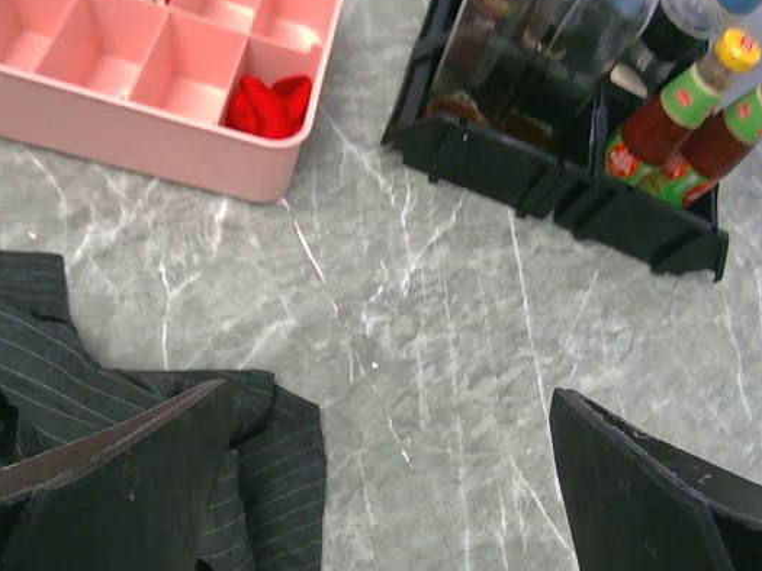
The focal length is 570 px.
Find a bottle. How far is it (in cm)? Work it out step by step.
Pixel: (652, 134)
Edge pixels: (664, 89), (699, 124)
Span in pixels = √((699 − 664)² + (124 − 89)²) = 49 px
Physical span ≈ 3.9 cm
Depth = focal length × physical span / span in pixels = 570 × 3.9 / 49 = 45.4 cm
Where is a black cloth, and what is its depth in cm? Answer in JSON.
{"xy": [29, 393], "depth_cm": 26.8}
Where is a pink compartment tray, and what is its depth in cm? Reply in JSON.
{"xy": [82, 69], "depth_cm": 43.7}
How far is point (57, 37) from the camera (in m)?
0.391
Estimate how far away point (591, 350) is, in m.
0.500
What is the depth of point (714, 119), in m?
0.483
